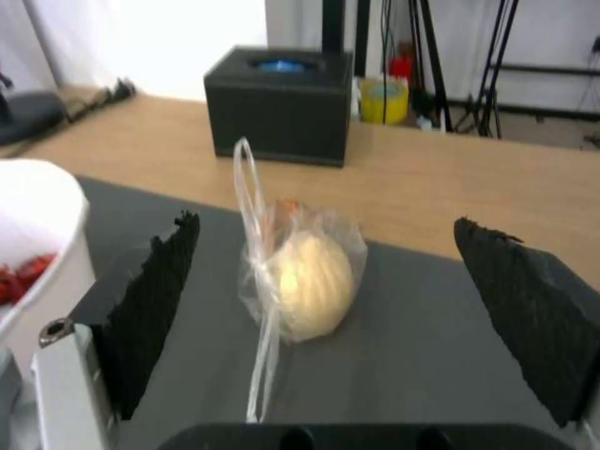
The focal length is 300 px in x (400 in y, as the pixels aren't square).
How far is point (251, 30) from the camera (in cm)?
53.8
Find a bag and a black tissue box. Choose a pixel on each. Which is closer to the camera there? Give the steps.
Bag: at (303, 260), depth: about 25.9 cm
Black tissue box: at (292, 114), depth: about 42.2 cm
Comparison: 25.9 < 42.2
Answer: bag
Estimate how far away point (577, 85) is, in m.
2.198
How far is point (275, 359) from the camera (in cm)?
25.6
